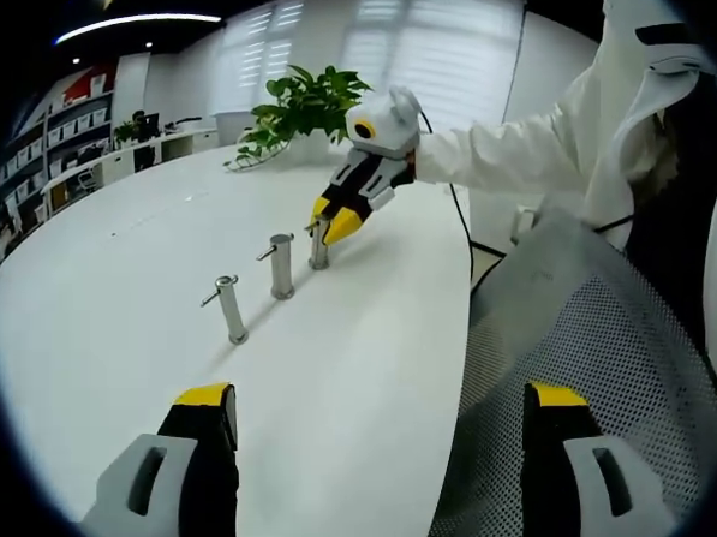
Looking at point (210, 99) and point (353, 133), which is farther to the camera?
point (210, 99)

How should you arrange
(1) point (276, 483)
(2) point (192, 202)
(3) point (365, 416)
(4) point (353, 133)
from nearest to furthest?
(1) point (276, 483)
(3) point (365, 416)
(4) point (353, 133)
(2) point (192, 202)

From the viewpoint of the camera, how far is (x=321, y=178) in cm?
67.0

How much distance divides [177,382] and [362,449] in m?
0.155

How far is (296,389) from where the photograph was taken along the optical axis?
17.6cm

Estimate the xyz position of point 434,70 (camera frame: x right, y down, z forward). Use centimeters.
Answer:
(65.5, -184.3, 174.0)

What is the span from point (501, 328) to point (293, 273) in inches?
9.78

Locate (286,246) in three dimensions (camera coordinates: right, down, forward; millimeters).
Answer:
(-67, -20, 229)

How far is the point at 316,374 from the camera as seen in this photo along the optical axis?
191mm

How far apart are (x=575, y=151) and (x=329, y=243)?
1.139ft

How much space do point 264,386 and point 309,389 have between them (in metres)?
0.035

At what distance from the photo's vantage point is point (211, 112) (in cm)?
294.2

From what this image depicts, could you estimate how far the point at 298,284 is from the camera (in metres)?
0.282

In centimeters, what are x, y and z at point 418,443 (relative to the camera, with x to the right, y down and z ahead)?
(4.2, 12.7, 14.9)

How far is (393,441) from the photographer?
15.0cm

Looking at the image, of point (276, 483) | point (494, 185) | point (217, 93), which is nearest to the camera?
point (276, 483)

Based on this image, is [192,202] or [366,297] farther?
[192,202]

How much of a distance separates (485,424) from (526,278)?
0.545 ft

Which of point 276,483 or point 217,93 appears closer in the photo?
point 276,483

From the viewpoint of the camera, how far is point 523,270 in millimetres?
252

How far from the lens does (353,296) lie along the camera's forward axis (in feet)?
0.914

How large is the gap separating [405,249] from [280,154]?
671mm

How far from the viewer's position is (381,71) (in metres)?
1.927
